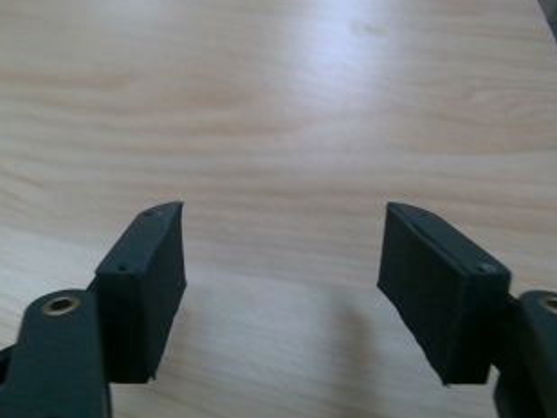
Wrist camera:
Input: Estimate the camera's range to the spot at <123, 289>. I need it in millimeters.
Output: 66
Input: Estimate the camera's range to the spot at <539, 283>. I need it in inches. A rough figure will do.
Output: 5
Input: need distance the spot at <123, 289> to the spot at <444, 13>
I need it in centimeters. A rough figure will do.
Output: 23
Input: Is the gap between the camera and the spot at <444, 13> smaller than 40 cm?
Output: Yes.
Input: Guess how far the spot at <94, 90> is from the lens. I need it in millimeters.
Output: 162
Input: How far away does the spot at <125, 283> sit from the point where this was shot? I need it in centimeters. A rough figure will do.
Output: 7
